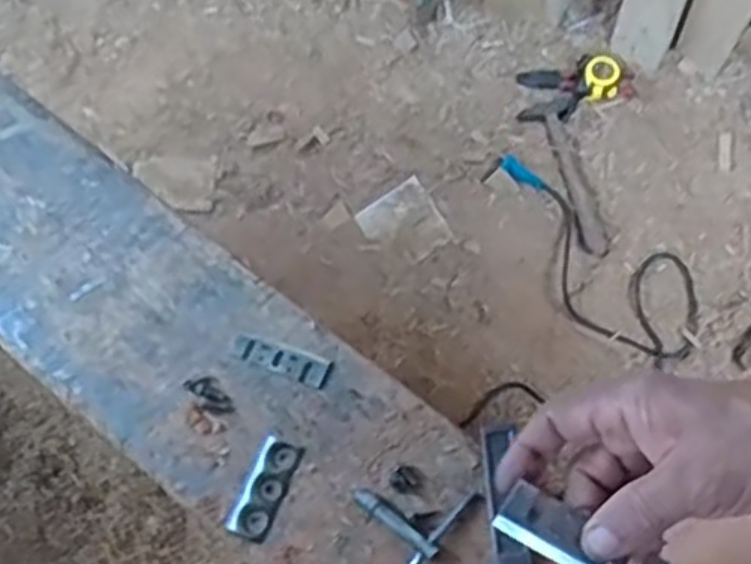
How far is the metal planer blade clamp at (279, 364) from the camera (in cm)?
73.6
